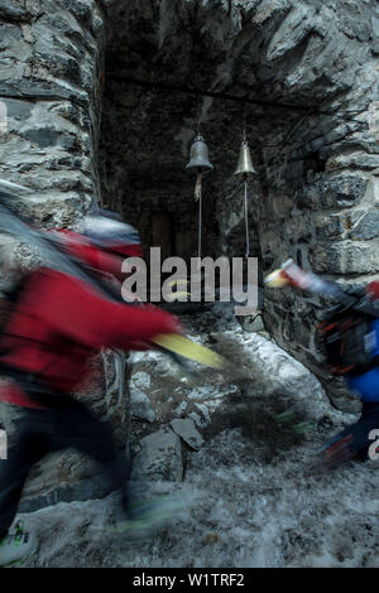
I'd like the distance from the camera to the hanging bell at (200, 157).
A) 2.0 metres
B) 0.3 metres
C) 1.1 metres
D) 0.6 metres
A
